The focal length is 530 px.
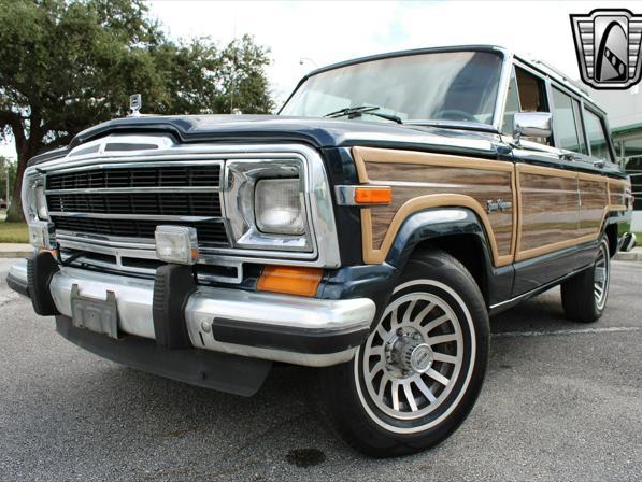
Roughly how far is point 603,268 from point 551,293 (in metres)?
1.26

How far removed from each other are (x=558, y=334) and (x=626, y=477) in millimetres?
2332

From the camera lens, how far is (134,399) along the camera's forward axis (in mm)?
2869

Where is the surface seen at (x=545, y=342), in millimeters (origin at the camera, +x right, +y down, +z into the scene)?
(1733, 783, 4082)

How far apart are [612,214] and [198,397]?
4.06m

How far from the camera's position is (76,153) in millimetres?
2536

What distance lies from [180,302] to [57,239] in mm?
1238

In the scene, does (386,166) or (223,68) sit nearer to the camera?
(386,166)

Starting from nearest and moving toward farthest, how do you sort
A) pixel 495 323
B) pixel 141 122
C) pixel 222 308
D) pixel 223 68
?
1. pixel 222 308
2. pixel 141 122
3. pixel 495 323
4. pixel 223 68

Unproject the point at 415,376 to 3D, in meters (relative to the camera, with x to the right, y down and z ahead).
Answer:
(0.42, 0.60, 2.37)

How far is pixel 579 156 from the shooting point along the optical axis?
4.05 m

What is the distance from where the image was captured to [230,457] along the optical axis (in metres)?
2.25

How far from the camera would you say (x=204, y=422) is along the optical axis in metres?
2.60

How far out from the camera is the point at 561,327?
4586mm

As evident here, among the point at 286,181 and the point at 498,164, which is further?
the point at 498,164

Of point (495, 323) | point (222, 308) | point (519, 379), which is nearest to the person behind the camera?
point (222, 308)

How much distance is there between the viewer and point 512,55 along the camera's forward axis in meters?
3.21

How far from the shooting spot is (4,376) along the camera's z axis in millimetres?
3270

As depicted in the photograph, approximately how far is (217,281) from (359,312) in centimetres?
60

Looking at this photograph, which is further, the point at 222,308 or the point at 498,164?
the point at 498,164

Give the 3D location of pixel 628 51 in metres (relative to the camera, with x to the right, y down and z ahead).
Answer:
(8.49, -5.24, 14.59)

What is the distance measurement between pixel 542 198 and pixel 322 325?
2.05 m

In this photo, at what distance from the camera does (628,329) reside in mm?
4550
